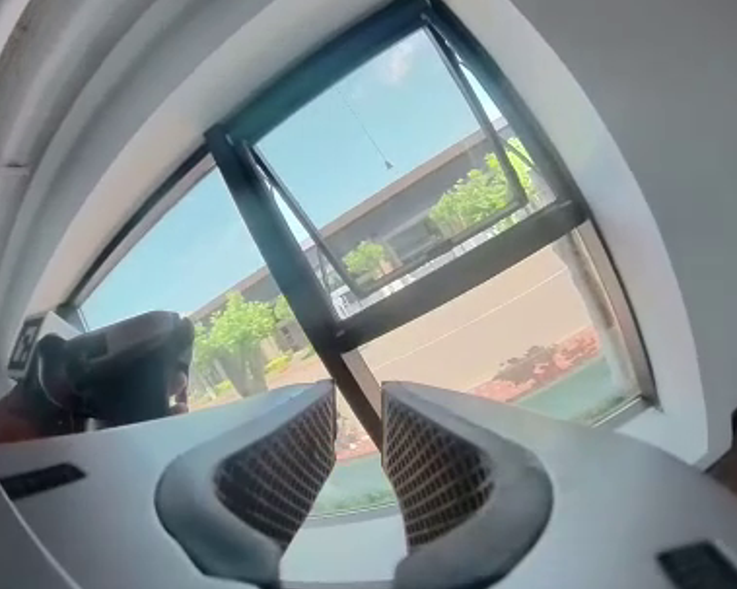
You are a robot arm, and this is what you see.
Pixel (337, 47) lies at roughly 723 millimeters from the camera.
Pixel (127, 37) lies at roughly 490 millimeters from the camera.
In this image, the depth of pixel (129, 247) is roughly 1188 millimeters.
Seen from the camera, pixel (331, 280) lies at a depth of 963 millimeters.
The distance between the camera and pixel (483, 350) comes out to 974 millimeters.
